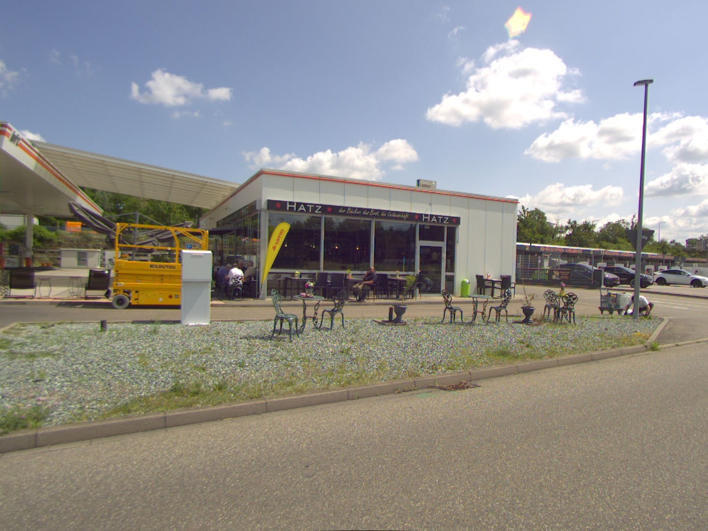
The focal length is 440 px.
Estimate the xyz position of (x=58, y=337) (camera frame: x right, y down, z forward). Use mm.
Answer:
(-4504, 1060, 6808)

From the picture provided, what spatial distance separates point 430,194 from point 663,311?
9.99 meters

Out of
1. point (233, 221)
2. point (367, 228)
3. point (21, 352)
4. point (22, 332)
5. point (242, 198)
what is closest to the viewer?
point (21, 352)

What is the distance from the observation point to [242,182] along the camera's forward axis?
18.2m

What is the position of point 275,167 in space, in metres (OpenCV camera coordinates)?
(-2.77, -3.32, 15.52)

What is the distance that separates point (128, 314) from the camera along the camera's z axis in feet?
33.9

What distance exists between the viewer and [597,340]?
29.8 feet

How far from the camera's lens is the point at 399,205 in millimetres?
17794

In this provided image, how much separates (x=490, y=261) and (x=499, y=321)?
9.74 m

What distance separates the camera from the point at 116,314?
33.1ft

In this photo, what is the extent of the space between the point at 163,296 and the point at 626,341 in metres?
11.3

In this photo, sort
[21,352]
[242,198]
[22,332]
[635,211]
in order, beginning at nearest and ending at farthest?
1. [21,352]
2. [22,332]
3. [635,211]
4. [242,198]

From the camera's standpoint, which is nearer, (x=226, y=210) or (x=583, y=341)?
(x=583, y=341)

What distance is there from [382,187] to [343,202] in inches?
72.4

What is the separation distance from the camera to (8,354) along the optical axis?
587cm

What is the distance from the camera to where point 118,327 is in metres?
7.99

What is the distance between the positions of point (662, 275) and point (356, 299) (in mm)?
40146

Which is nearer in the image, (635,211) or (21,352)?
(21,352)

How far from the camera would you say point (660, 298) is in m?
21.3

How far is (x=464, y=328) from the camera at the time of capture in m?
9.46

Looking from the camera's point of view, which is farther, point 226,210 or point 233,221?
point 226,210

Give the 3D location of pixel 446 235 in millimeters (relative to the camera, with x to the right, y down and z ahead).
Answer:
(4088, -1273, 19025)

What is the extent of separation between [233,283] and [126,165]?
10.1 metres
